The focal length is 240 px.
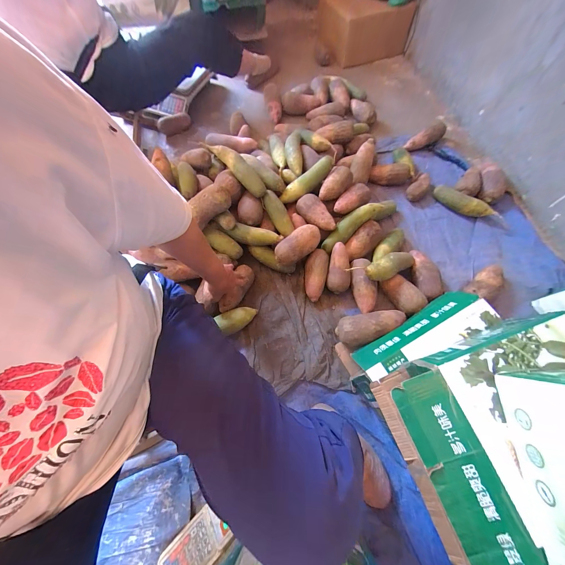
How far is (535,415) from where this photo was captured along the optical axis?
0.322 m

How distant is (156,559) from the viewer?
1.713 ft

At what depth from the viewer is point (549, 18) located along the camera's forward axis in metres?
0.682

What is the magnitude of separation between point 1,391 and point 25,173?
14.2 centimetres

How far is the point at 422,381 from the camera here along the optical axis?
40.1 cm

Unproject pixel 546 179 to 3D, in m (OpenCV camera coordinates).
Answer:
(0.826, -0.321, 0.756)

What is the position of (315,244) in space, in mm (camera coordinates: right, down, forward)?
(96, -111, 711)

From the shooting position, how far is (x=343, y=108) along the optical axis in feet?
3.305

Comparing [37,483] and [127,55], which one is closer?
[37,483]

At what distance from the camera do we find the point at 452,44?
39.53 inches

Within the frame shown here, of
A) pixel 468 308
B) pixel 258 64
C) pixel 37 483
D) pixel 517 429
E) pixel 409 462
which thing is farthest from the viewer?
pixel 258 64

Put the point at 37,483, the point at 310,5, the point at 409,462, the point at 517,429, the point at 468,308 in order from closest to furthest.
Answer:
the point at 37,483 → the point at 517,429 → the point at 409,462 → the point at 468,308 → the point at 310,5

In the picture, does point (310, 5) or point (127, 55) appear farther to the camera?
point (310, 5)

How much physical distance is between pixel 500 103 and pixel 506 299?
0.702 meters

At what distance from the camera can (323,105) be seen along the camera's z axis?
40.65 inches

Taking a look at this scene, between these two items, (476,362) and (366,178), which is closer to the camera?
(476,362)

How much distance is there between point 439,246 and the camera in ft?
2.675

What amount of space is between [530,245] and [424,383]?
698 millimetres

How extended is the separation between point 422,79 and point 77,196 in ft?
4.602

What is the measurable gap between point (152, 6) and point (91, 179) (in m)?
0.972

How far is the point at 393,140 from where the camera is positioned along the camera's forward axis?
0.966 m

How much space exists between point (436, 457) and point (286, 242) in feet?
1.806

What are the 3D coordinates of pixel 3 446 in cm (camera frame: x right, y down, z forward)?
(-19.5, 11.5, 16.9)
